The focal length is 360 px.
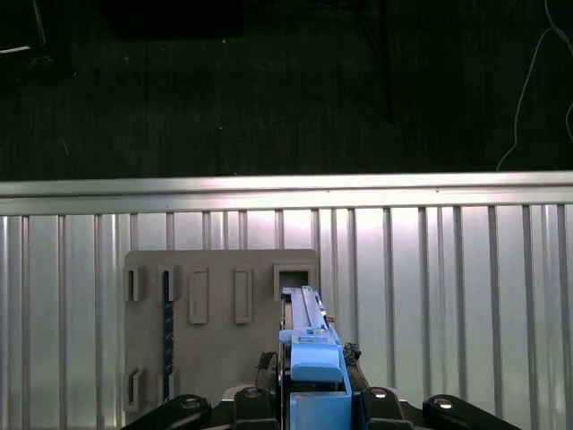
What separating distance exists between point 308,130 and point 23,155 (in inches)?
37.86

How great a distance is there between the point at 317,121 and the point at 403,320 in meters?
0.925

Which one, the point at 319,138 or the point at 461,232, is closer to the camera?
the point at 461,232

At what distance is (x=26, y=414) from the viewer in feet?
1.232

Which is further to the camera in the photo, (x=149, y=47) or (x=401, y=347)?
(x=149, y=47)

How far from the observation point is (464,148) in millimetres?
1216

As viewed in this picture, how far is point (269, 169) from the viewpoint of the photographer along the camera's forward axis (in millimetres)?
1193

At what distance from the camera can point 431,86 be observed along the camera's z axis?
122.1 centimetres

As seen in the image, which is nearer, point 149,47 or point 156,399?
point 156,399

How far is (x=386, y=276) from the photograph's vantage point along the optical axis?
39.1 centimetres

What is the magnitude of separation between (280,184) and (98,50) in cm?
115.0

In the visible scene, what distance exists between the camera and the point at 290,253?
381 millimetres

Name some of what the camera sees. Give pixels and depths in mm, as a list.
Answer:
- disk (309,332): 164 mm
- rack (207,313): 370 mm

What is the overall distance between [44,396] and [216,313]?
20.7cm

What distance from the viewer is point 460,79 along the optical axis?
4.028 feet

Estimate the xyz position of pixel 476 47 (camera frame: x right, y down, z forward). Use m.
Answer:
(0.675, -0.606, 1.237)

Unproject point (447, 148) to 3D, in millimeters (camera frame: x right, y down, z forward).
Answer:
(556, -246, 1213)

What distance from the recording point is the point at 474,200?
0.395 m
